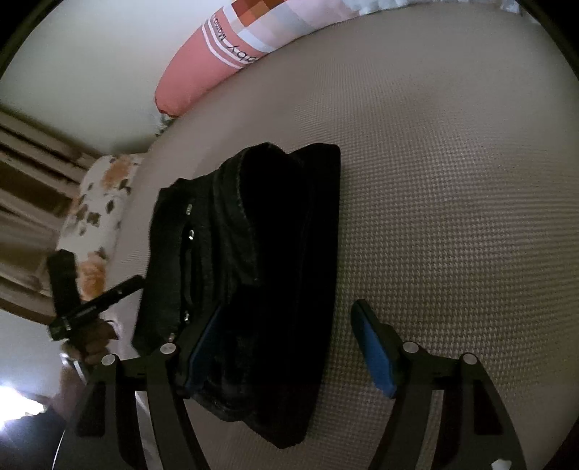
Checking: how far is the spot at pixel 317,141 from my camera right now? about 17.4 cm
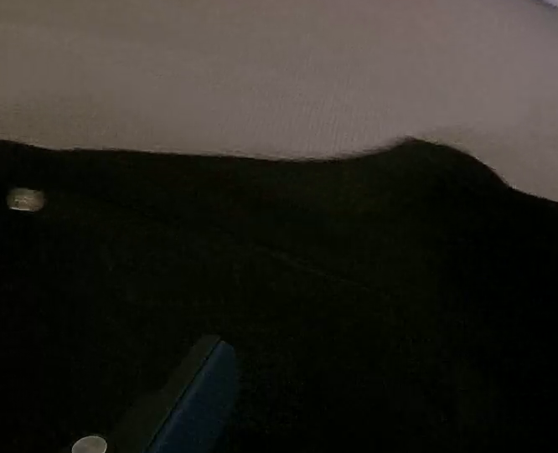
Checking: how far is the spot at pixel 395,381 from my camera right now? about 19.2 cm
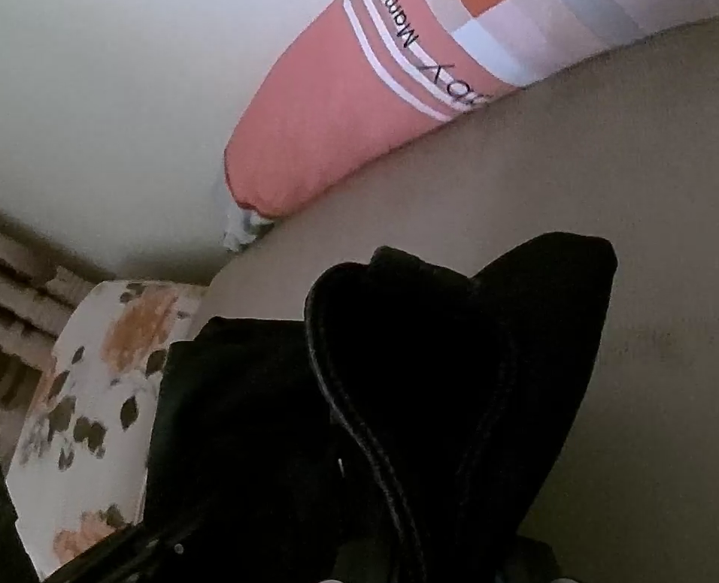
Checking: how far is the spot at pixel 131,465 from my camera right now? about 62.1 cm
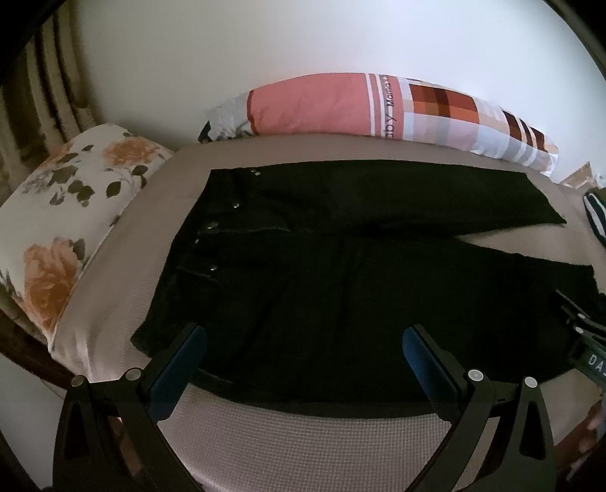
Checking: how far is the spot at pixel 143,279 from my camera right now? about 26.7 cm
